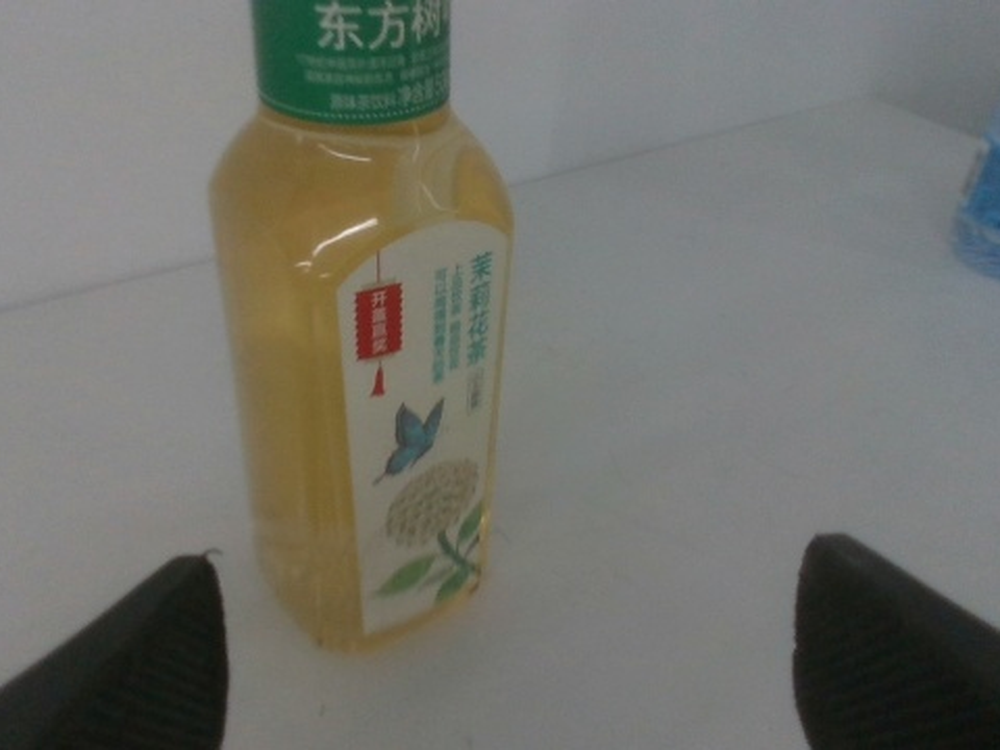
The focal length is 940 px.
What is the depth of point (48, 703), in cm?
8.1
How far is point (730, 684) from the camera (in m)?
0.257
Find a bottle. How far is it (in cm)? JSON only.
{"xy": [361, 209], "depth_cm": 18.8}
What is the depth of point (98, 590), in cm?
27.4
